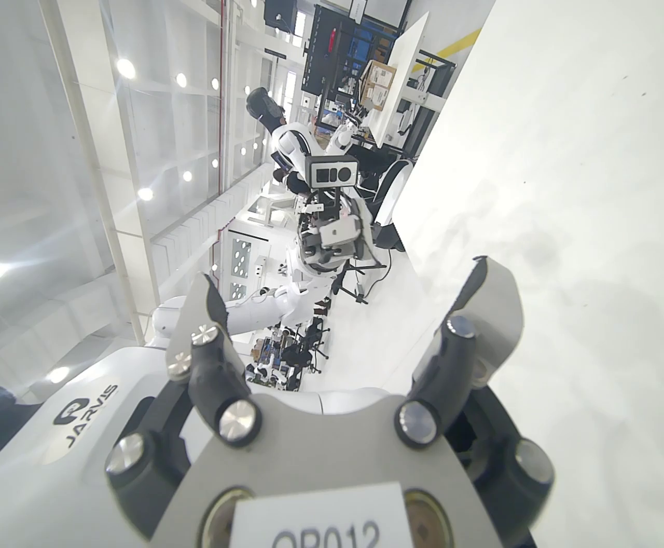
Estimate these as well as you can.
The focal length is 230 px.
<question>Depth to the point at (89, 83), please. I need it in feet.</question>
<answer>8.1</answer>
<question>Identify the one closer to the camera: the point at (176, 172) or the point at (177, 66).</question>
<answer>point at (177, 66)</answer>
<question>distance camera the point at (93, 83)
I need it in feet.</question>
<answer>8.1</answer>
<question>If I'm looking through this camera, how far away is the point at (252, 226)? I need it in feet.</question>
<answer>16.0</answer>
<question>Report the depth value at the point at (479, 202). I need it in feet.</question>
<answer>1.0</answer>
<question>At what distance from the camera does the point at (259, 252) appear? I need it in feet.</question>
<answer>16.3</answer>
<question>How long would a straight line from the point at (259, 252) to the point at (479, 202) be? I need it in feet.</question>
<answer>16.7</answer>
